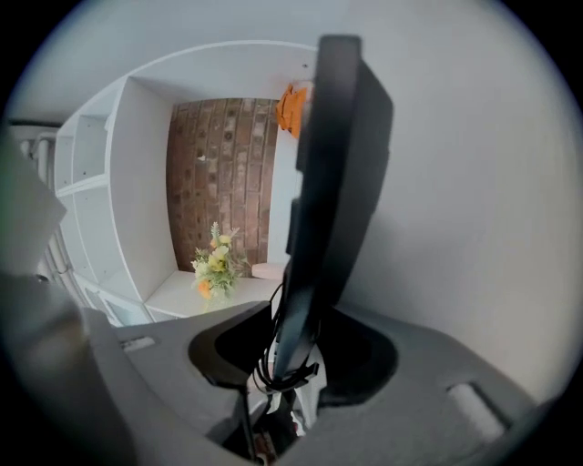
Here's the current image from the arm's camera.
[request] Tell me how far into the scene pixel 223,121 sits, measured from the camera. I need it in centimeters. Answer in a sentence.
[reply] Pixel 223,121 lies at roughly 44.6cm from the camera.
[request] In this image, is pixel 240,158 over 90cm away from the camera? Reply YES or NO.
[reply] NO
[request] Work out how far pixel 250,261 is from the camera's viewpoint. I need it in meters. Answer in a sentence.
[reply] In camera coordinates, pixel 250,261 has a depth of 0.654m.
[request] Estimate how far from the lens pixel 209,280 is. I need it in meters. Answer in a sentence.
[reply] Relative to the camera, pixel 209,280 sits at a depth of 0.333m.
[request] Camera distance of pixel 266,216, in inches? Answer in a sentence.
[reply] The distance from the camera to pixel 266,216 is 23.4in.
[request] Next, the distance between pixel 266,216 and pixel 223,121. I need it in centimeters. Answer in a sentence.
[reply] distance from pixel 266,216 to pixel 223,121 is roughly 45.5cm
